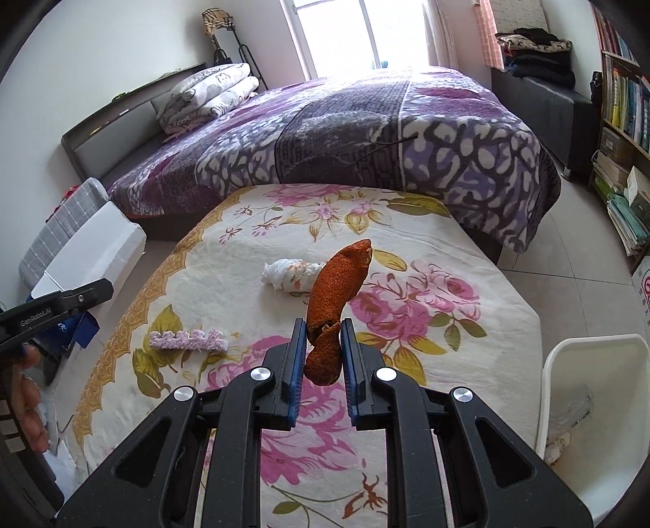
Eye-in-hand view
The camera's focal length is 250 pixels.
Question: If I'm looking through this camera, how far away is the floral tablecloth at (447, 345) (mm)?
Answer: Approximately 210 mm.

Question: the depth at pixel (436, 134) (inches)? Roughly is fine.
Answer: Approximately 14 in.

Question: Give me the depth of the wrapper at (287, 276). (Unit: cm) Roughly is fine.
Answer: About 29 cm.

